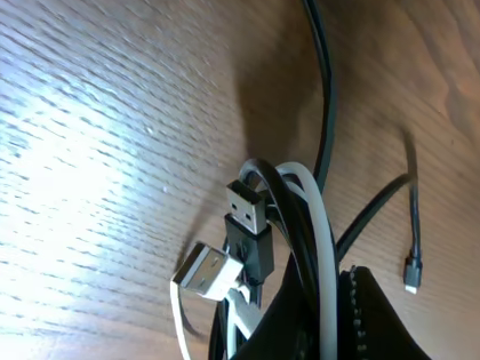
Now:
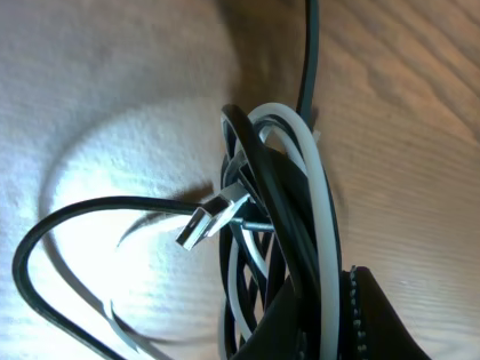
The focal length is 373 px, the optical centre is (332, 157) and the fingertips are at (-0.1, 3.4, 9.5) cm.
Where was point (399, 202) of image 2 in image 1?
[430, 233]
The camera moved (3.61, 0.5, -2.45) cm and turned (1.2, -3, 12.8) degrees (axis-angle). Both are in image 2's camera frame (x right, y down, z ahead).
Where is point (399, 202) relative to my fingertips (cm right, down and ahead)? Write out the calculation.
Match in image 1: (430, 233)
Lens distortion: small
Without the rotation = (430, 233) rotated by (-1.2, 3, -12.8) degrees = (467, 216)
Shift in x = 467 - 399 = 68 px
Pixels from centre = 467 - 332 = 135 px
Depth = (focal length * move right - pixels from centre * move ahead) / shift = (373 * 3.61 - 135 * (-2.45)) / 68 = (1346.53 - (-330.75)) / 68 = 1677.28 / 68 = 24.7 cm
Right of the camera = (x - centre x) * depth / focal length = (399 - 332) * 24.7 / 373 = 4.4 cm
Down from the camera = (y - centre y) * depth / focal length = (202 - 157) * 24.7 / 373 = 3.0 cm
Offset = (right, down, depth) - fingertips = (4.4, 3.0, 24.7) - (-0.1, 3.4, 9.5) = (4.5, -0.4, 15.2) cm
Is that point where the fingertips would close? no
